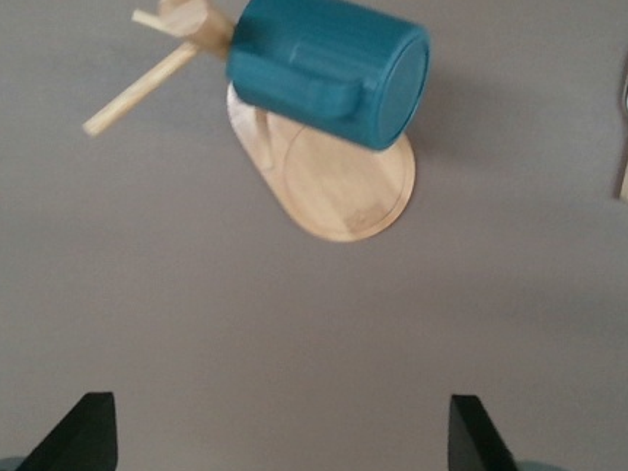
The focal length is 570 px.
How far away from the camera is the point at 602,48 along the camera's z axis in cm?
52.4

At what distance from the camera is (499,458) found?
11.9 centimetres

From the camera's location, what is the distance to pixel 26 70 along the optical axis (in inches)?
22.53

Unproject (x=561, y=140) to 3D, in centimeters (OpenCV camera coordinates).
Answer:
(24.1, -9.2, 54.2)

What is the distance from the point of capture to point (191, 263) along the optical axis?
593 millimetres

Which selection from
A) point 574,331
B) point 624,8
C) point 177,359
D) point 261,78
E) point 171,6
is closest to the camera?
point 171,6

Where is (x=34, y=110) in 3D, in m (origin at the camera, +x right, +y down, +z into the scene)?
(-0.289, -0.130, 0.579)

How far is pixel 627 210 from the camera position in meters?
0.548

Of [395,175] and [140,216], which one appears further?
[140,216]

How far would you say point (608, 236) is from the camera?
21.81 inches

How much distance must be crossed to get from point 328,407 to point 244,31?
1.402 feet

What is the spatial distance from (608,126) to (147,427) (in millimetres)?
571

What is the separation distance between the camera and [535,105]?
0.538 metres

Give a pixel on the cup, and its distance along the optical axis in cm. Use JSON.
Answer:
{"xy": [328, 63], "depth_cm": 28.9}

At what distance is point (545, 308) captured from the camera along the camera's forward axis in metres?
0.571

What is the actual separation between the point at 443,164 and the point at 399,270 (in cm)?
11.5

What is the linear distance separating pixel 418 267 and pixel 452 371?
0.379 ft

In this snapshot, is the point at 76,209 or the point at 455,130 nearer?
the point at 455,130
